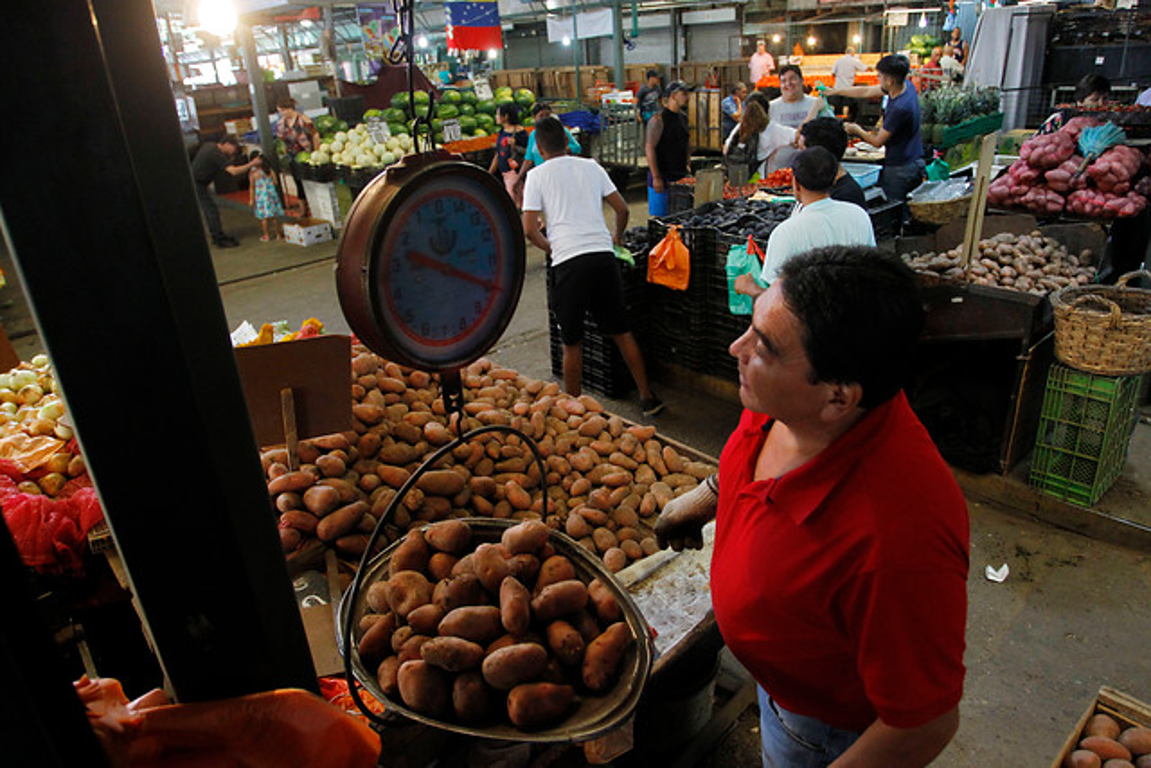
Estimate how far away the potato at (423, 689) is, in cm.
140.8
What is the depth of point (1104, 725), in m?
2.230
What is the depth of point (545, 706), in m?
1.355
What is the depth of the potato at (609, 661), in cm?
146.0
